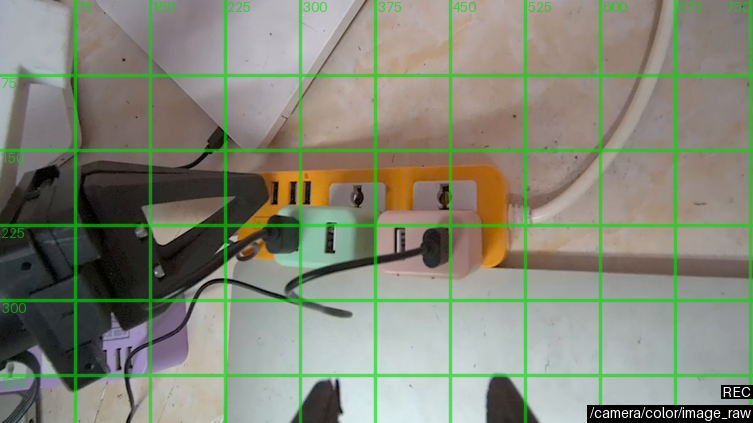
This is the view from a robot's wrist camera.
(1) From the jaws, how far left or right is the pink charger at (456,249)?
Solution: right by 1.9 cm
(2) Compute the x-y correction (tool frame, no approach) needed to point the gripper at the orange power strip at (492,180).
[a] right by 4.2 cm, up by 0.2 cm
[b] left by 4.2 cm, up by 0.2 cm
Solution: [a]
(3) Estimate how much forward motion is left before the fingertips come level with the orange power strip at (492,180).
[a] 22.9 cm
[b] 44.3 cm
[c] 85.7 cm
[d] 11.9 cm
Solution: [d]
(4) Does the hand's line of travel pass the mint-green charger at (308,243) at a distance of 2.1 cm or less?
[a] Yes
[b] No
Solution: [b]
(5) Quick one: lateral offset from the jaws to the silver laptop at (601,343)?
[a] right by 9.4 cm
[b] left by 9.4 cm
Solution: [a]
